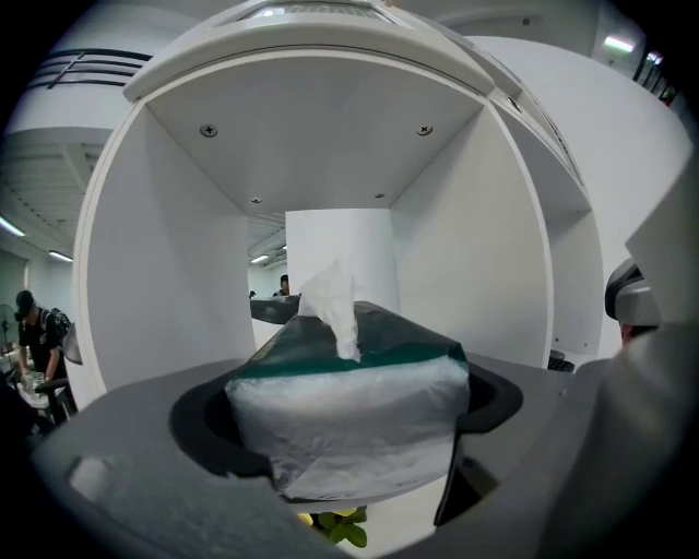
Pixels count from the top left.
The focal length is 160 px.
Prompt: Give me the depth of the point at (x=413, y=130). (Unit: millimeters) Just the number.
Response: 116

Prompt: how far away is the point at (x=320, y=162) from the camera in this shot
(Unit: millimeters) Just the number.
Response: 154

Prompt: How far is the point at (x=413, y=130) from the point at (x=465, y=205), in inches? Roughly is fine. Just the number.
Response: 3

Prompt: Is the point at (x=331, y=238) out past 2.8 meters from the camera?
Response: No.

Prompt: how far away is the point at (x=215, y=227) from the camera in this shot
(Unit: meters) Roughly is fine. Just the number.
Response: 0.15

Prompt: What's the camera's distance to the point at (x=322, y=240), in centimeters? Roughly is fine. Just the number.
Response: 115

